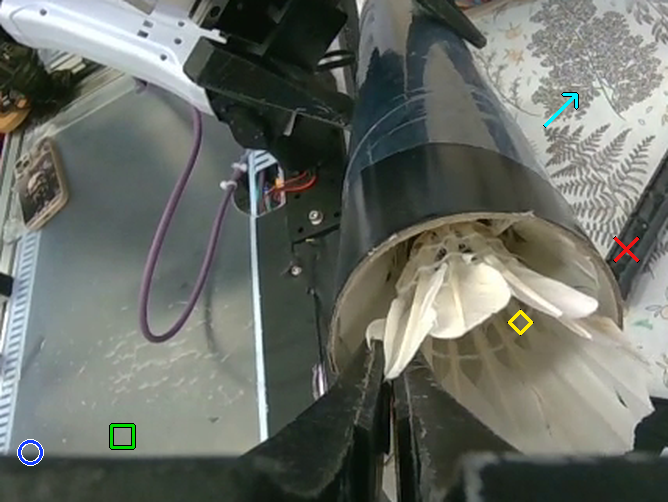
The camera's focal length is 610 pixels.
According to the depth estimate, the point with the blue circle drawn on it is 673 mm from the camera.
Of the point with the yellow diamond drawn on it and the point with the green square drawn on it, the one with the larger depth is the point with the green square drawn on it.
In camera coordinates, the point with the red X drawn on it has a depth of 410 mm.
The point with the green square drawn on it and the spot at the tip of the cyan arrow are 532 mm apart.
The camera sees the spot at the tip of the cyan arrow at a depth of 510 mm.
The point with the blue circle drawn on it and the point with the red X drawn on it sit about 628 mm from each other.
